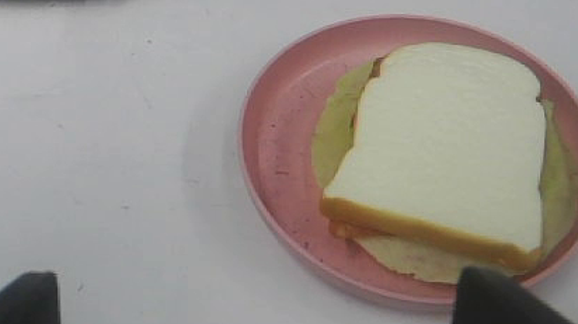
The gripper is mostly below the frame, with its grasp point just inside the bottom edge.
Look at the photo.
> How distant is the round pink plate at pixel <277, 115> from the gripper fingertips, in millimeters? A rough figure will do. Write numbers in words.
Three hundred thirty-four millimetres
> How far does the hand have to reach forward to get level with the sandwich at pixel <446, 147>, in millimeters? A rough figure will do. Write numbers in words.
Two hundred forty-eight millimetres
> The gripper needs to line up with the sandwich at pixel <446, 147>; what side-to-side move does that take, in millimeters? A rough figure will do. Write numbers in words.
Right: one hundred eight millimetres
